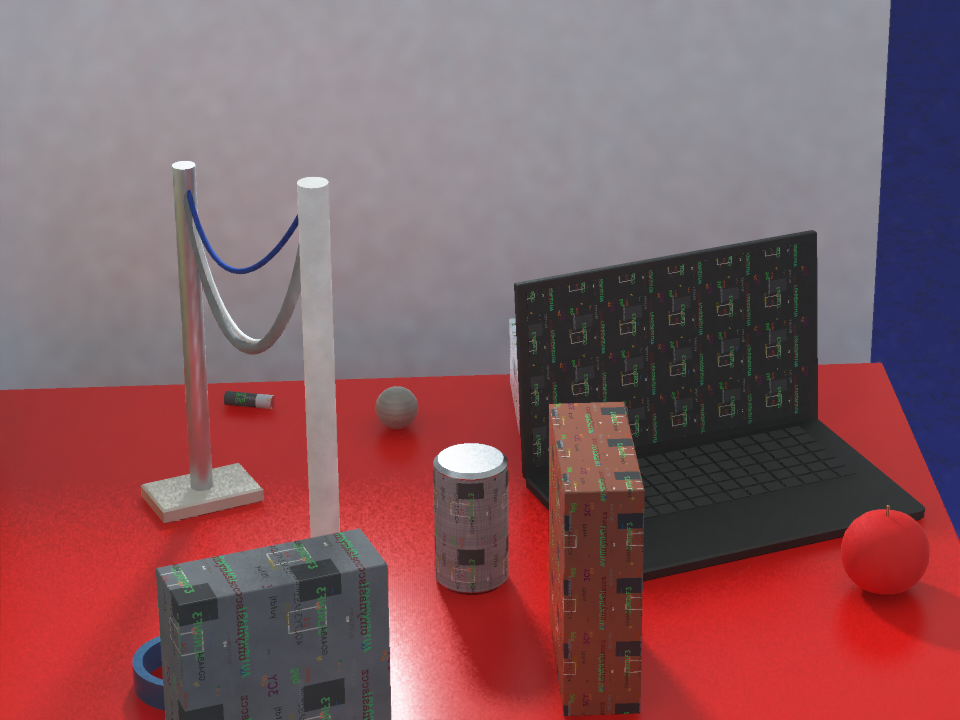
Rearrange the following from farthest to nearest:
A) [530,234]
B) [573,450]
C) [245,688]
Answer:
[530,234] → [573,450] → [245,688]

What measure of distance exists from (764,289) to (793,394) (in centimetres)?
11.9

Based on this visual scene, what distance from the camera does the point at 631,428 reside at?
106.20 inches

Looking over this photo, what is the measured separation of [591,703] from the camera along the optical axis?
2.301 meters

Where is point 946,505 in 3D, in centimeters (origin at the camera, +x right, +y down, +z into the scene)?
(70.3, 21.9, 421.2)

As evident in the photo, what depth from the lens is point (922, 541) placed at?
2.457 m

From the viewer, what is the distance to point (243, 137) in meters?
2.895

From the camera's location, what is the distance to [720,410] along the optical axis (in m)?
2.731

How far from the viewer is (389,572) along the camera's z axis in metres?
2.527

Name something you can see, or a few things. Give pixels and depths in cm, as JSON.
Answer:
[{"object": "box", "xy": [595, 558], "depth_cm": 224.3}, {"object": "laptop", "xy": [702, 397], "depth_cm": 271.9}]

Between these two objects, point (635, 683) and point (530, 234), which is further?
point (530, 234)

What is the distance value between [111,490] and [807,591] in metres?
0.676

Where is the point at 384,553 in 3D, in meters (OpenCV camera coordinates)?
(-0.087, 0.177, 2.559)

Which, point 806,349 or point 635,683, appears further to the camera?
point 806,349

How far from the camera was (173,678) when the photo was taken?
6.897 ft

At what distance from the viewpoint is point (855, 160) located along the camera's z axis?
2944mm

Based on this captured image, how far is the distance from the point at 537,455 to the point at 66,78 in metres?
0.640

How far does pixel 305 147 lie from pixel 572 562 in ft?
2.641
